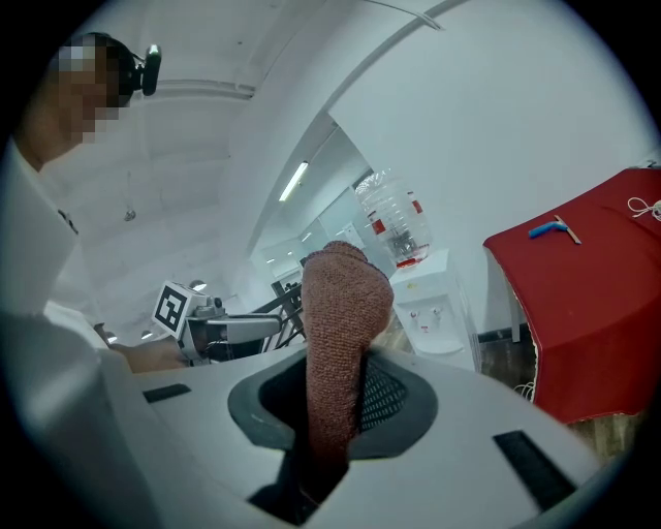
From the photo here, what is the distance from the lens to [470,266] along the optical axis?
773mm

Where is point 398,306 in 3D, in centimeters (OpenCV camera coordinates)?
(29.8, 19.0, 68.7)

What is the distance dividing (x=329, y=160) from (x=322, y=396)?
383.4cm

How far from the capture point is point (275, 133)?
4.227 ft

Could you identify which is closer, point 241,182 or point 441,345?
point 441,345

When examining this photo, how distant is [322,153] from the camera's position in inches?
118.43

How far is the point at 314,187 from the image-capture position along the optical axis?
3628 mm

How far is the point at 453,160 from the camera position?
628 millimetres

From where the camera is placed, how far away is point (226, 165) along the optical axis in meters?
2.212

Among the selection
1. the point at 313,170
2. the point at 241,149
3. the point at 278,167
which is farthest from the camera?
the point at 313,170

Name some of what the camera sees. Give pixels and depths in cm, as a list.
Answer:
- brown cloth (340,301): 7.9 cm

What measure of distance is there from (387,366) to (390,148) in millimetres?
1124

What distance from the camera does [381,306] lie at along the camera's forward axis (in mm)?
86

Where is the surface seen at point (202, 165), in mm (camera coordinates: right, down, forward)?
(-2260, -1721, 1939)

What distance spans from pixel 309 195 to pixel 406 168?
3.440 m

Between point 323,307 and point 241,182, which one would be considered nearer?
point 323,307

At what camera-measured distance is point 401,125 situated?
0.707m

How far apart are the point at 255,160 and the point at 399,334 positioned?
273.5 centimetres
